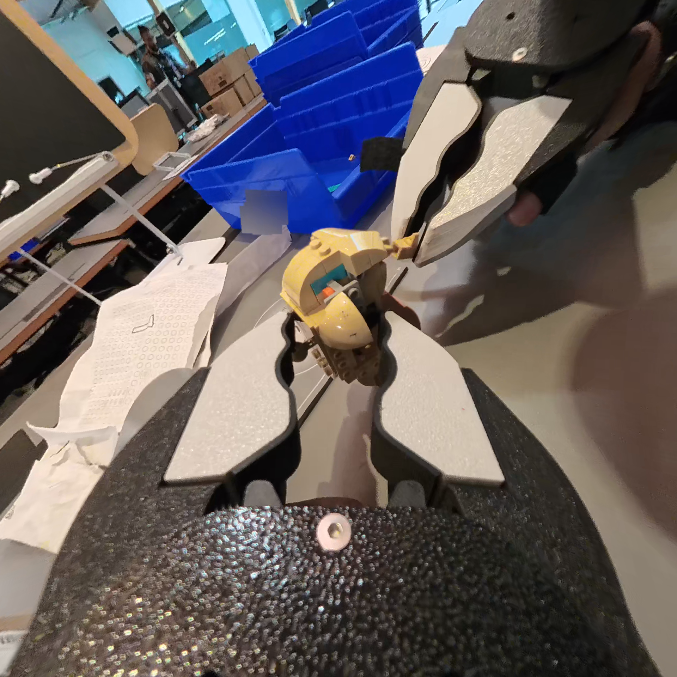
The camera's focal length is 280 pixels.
> Estimate the depth separation of the spot at pixel (292, 20) relative to the spot at pixel (302, 113). (Unit: metres) Roughly is fine.
4.53 m
> Give me the depth of the spot at pixel (339, 204). (Unit: metres) Roughly is fine.
0.28 m
> Now find how far the spot at pixel (302, 113) is from the spot at pixel (339, 204). (Unit: metres) Roughly is fine.
0.29 m
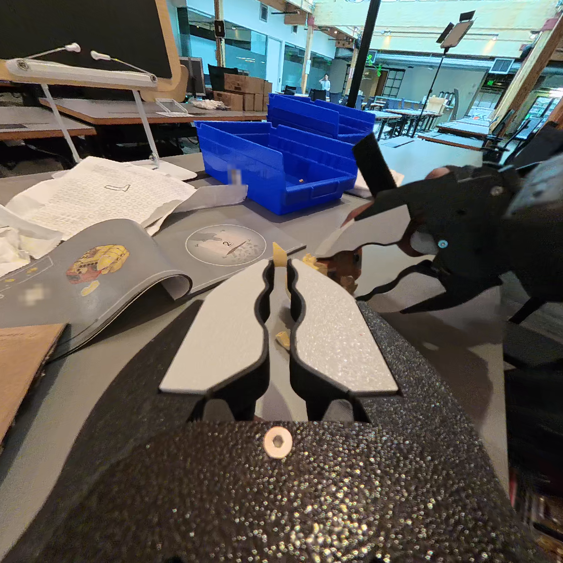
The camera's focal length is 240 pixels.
> Estimate the depth separation of the spot at pixel (527, 136) relative to the spot at pixel (6, 174). (Unit: metres) Roughly is fine.
1.29 m
> Give me the depth of the spot at pixel (382, 349). (Unit: metres) Roughly is fine.
0.07 m
> Now find how far the spot at pixel (318, 556) is from the spot at pixel (302, 277). (Unit: metres) Roughly is fine.
0.08 m
